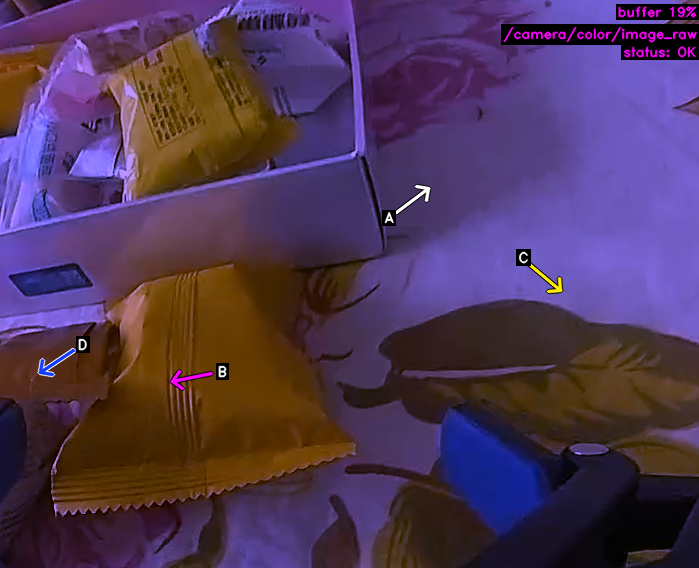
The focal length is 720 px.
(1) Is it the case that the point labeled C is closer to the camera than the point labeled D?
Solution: No
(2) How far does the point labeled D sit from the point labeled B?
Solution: Approximately 3.6 centimeters
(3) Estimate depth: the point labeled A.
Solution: Approximately 27.4 centimeters
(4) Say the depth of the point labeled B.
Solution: Approximately 17.2 centimeters
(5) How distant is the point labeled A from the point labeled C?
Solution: Approximately 7.0 centimeters
